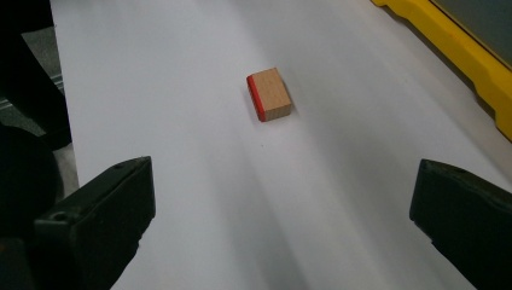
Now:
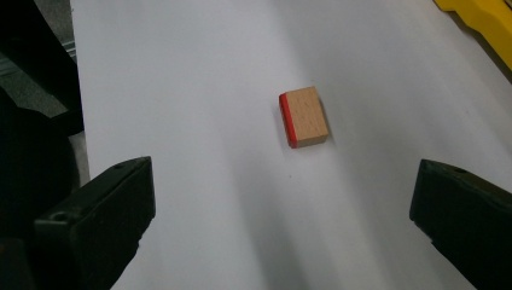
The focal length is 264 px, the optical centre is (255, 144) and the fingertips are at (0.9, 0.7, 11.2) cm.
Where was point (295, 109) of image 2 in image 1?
[261, 86]
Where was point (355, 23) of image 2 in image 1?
[306, 19]
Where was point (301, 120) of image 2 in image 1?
[266, 94]
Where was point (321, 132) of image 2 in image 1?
[285, 102]
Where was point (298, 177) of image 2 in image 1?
[270, 145]
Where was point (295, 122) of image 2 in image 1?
[262, 97]
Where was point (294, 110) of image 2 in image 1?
[260, 87]
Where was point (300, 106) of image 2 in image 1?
[265, 84]
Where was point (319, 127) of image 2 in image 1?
[282, 99]
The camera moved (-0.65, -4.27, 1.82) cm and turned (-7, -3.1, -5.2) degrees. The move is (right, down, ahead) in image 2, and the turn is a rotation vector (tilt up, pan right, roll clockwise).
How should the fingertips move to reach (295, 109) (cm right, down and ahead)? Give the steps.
In image 1: (261, 86)
Lens distortion: small
Without the rotation = (261, 86) rotated by (7, 3.1, 5.2) degrees = (283, 52)
Parallax in y = 52 - 109 = -57 px
Pixels from centre = 52 - 144 = -92 px
Depth = (focal length · move down - pixels from centre · move ahead) / parallax = (264 · (-4.27) - (-92) · 1.82) / (-57) = (-1127.28 - (-167.44)) / (-57) = -959.84 / (-57) = 16.8 cm
Right of the camera = (x - centre x) · depth / focal length = (295 - 255) · 16.8 / 264 = 2.5 cm
Down from the camera = (y - centre y) · depth / focal length = (109 - 144) · 16.8 / 264 = -2.2 cm
From the fingertips = (right, down, depth) - fingertips = (2.5, -2.2, 16.8) - (0.9, 0.7, 11.2) = (1.6, -2.9, 5.6) cm
Would closing now pinch that exact spot? no
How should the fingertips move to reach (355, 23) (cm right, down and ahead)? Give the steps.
In image 1: (306, 19)
Lens distortion: small
Without the rotation = (306, 19) rotated by (7, 3.1, 5.2) degrees = (339, -19)
Parallax in y = -19 - 23 = -42 px
Pixels from centre = -19 - 144 = -163 px
Depth = (focal length · move down - pixels from centre · move ahead) / parallax = (264 · (-4.27) - (-163) · 1.82) / (-42) = (-1127.28 - (-296.66)) / (-42) = -830.62 / (-42) = 19.8 cm
Right of the camera ≈ 7.6 cm
Down from the camera ≈ -9.2 cm
From the fingertips = (right, down, depth) - fingertips = (7.6, -9.2, 19.8) - (0.9, 0.7, 11.2) = (6.7, -9.9, 8.6) cm
Would closing now pinch that exact spot? no
